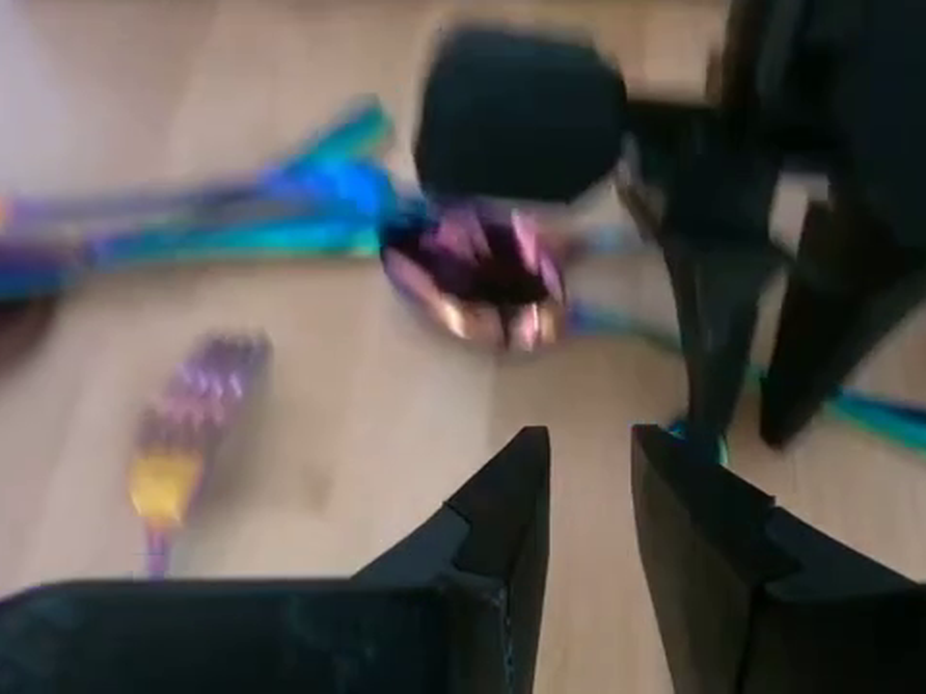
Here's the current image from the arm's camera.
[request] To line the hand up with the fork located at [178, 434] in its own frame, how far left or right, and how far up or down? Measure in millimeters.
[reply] left 128 millimeters and down 39 millimeters
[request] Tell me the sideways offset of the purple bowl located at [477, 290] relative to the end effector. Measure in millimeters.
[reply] left 31 millimeters
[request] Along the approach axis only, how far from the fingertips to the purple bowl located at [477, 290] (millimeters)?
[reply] ~108 millimeters
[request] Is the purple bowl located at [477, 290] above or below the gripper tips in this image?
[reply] above
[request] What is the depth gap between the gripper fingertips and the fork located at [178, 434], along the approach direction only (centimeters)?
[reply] ~8.3 centimeters
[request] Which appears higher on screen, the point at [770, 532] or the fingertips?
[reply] the fingertips
